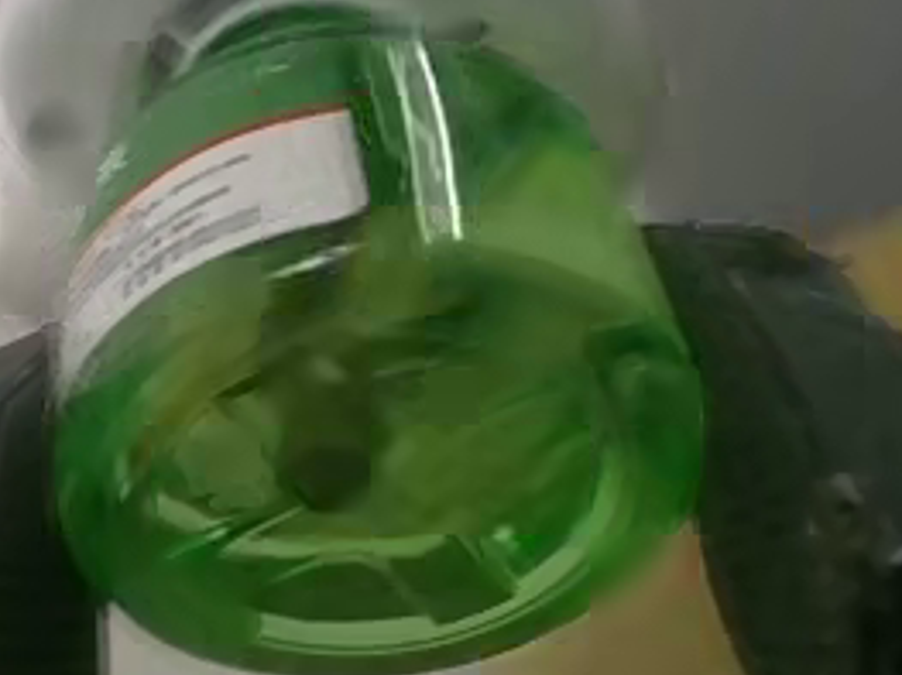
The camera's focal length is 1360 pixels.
<question>Tell me if the translucent green plastic liquid bottle would slide into a 0.91 in opening without touching the sides. Answer yes or no.</question>
<answer>no</answer>
